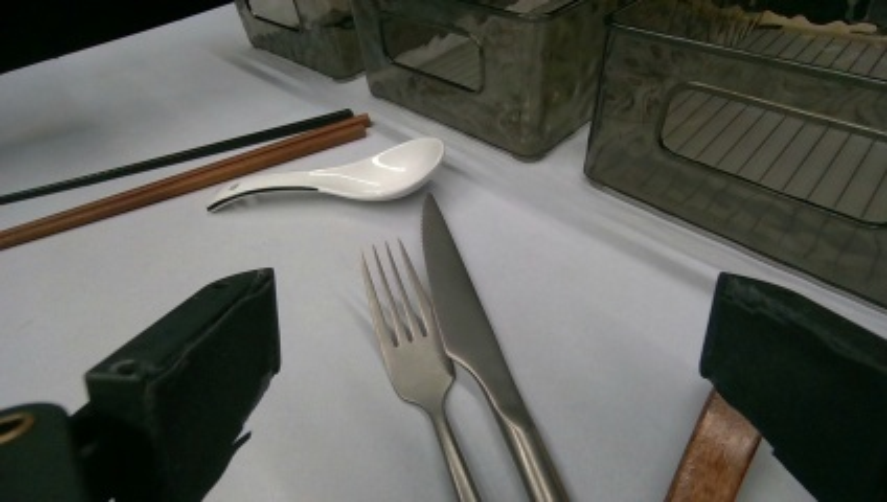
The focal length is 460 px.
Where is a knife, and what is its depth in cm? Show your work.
Location: (467, 329)
Edges: (461, 363), (499, 346)
Span in the image = sqrt((499 - 461)^2 + (363 - 346)^2) = 42 px
Actual span ≈ 1.5 cm
Distance from the camera = focal length * actual span / span in the image = 460 * 1.5 / 42 = 16.4 cm
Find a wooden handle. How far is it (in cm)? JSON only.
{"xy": [722, 444], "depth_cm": 12.8}
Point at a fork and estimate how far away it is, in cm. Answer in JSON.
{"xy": [415, 356], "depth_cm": 16.9}
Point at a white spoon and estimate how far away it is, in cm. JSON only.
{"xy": [383, 176], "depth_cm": 23.2}
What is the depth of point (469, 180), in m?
0.243
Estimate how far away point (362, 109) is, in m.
0.311
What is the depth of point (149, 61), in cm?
42.5
